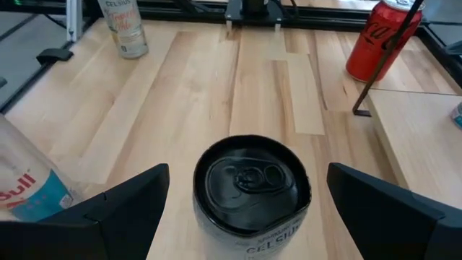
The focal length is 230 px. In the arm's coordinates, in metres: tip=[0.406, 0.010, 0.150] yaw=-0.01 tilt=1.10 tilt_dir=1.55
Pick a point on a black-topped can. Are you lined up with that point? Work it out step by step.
Black-topped can: at (251, 189)
Where the gripper would land if lowered straight down: (251, 175)
Offset right in the image ≈ -0.001 m
Offset up in the image ≈ -0.007 m
Image right, in the arm's axes = (cos(yaw), sin(yaw)) = (cos(-0.01), sin(-0.01)) = (1.000, -0.010)
Image up, in the arm's axes = (-sin(yaw), cos(yaw)) = (0.010, 1.000)
Move = offset right · image right + offset up · image up = -0.001 · (1.000, -0.010) + (-0.007) · (0.010, 1.000) = (-0.001, -0.007) m
Target = tip + move = (0.406, 0.010) + (-0.001, -0.007) = (0.405, 0.003) m
Length of the move = √((-0.001)² + (-0.007)²) = 0.007 m
Lined up (within 0.02 m)? 0.007 < 0.02, so yes
